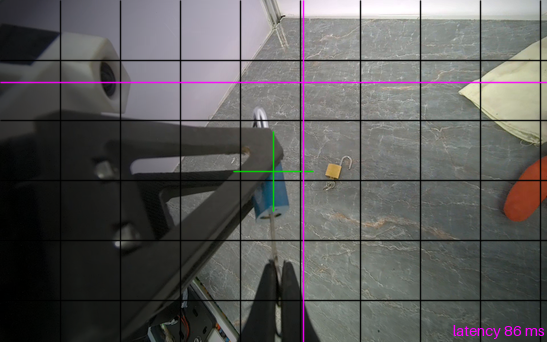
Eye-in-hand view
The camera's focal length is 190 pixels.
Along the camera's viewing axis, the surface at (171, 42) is forty-eight centimetres out.
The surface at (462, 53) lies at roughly thirty-seven centimetres from the camera.
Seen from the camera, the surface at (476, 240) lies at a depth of twenty-six centimetres.
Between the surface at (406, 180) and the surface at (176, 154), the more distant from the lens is the surface at (406, 180).
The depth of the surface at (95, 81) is ten centimetres.
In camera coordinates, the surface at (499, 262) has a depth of twenty-four centimetres.
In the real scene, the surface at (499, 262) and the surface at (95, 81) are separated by forty-three centimetres, point to point.
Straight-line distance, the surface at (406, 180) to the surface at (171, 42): fifty-nine centimetres.
